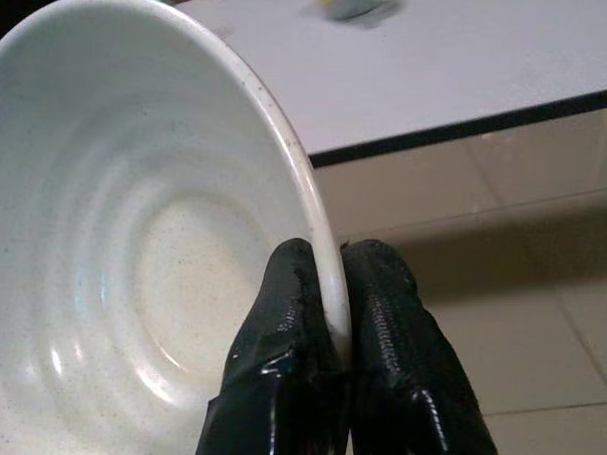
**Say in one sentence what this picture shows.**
A black two-fingered gripper is pinching the rim of a white speckled bowl beside a white table with a dark edge.

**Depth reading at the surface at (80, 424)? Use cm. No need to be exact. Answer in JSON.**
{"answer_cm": 14}

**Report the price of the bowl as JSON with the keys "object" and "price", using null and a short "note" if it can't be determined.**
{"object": "bowl", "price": null, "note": "The price can't be told from the photo."}

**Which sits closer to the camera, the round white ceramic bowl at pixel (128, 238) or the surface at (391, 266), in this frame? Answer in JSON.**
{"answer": "surface at (391, 266)"}

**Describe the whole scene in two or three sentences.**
A black gripper holds a whitish, speckled bowl by its rim, with one finger inside the bowl and the other outside. The bowl looks empty and fills much of the left side of the view. Behind it are a white tabletop with a dark edge, a blurry object partly visible at the top, and a beige tiled floor with a shadow across it.

